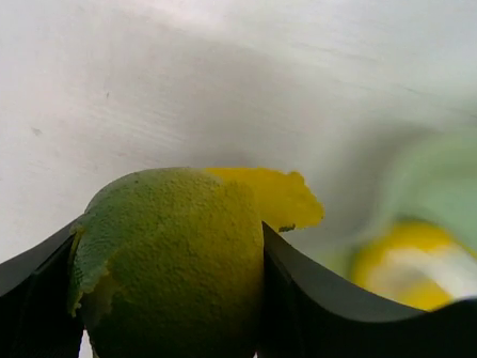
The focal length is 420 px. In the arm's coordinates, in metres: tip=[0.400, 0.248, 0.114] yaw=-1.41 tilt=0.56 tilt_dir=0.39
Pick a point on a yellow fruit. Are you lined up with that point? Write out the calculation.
Yellow fruit: pixel (413, 259)
Spot straight below the gripper: (171, 220)
Offset right in the picture ≈ 0.114 m
Offset up in the picture ≈ -0.046 m
Picture right, in the arm's axes = (cos(yaw), sin(yaw)) = (cos(-1.41), sin(-1.41)) = (0.160, -0.987)
Picture up, in the arm's axes = (-sin(yaw), cos(yaw)) = (0.987, 0.160)
Move = offset right × picture right + offset up × picture up = 0.114 × (0.160, -0.987) + (-0.046) × (0.987, 0.160) = (-0.027, -0.120) m
New position = tip + move = (0.400, 0.248) + (-0.027, -0.120) = (0.373, 0.128) m
Length of the move = √((-0.027)² + (-0.120)²) = 0.123 m
Lined up (within 0.02 m)? 0.123 ≥ 0.02, so no
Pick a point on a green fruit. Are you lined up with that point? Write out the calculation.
Green fruit: pixel (173, 280)
Spot straight below the gripper: (171, 220)
Offset right in the picture ≈ 0.010 m
Offset up in the picture ≈ 0.013 m (as if seen from straight overhead; perspective puts the point's pixel below the landing spot)
Picture right, in the arm's axes = (cos(yaw), sin(yaw)) = (cos(-1.41), sin(-1.41)) = (0.160, -0.987)
Picture up, in the arm's axes = (-sin(yaw), cos(yaw)) = (0.987, 0.160)
Move = offset right × picture right + offset up × picture up = 0.010 × (0.160, -0.987) + 0.013 × (0.987, 0.160) = (0.014, -0.008) m
New position = tip + move = (0.400, 0.248) + (0.014, -0.008) = (0.414, 0.240) m
Length of the move = √(0.014² + (-0.008)²) = 0.016 m
Lined up (within 0.02 m)? 0.016 < 0.02, so yes
